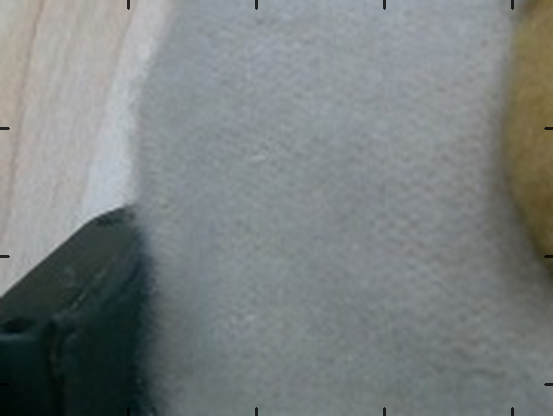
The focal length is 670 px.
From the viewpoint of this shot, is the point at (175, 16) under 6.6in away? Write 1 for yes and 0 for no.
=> 1
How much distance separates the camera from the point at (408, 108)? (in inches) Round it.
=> The camera is 3in from the point at (408, 108).
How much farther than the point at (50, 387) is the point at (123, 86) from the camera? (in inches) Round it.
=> By about 2in.
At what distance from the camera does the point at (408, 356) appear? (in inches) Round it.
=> Depth: 3in.
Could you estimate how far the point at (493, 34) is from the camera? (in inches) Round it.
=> 3in, roughly.
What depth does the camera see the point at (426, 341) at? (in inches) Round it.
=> It's about 3in away.
